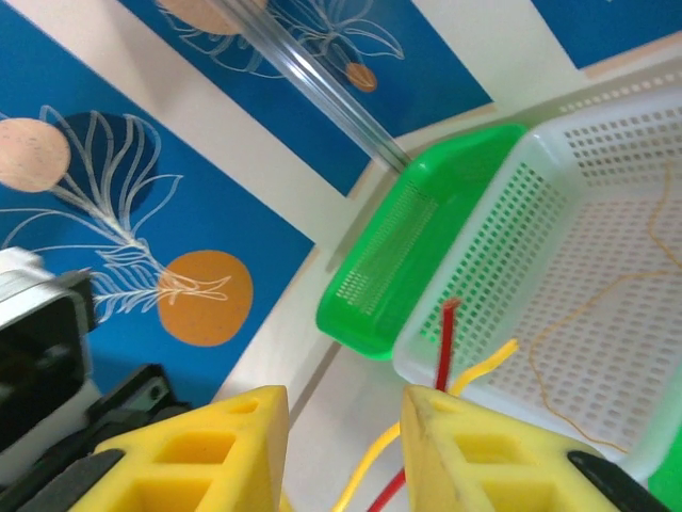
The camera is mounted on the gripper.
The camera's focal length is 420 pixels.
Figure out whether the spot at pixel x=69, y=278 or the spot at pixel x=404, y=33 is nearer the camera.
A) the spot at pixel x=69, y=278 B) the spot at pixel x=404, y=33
A
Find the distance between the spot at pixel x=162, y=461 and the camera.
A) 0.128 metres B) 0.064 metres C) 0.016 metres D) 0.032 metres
B
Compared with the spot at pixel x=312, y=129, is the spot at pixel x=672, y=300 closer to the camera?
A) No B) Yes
B
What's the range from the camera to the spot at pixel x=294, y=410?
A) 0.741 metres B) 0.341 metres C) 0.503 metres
A
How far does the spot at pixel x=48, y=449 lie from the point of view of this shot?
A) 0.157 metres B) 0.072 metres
A
